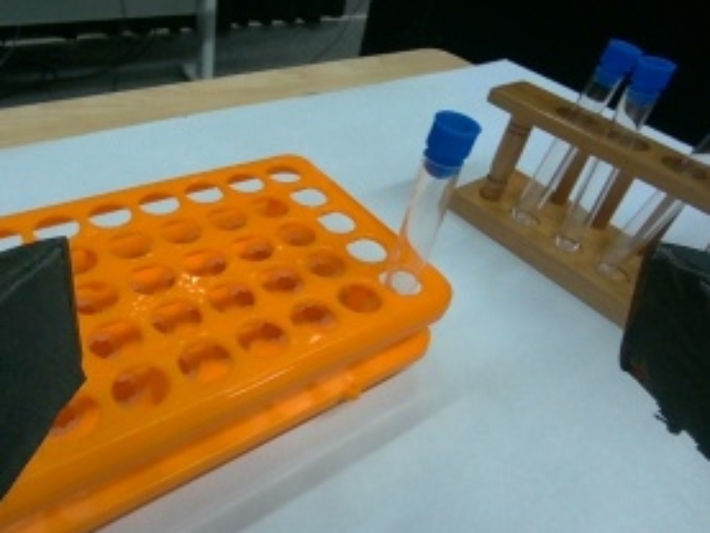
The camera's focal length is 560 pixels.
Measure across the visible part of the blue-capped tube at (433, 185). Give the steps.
Physical size ≈ 7.4 cm
Edge pixels: (394, 289), (461, 114)
Size in pixels = √((461 - 394)² + (289 - 114)²) = 187 px
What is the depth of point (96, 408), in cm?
16.7
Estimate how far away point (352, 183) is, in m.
0.379
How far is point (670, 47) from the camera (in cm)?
90.3
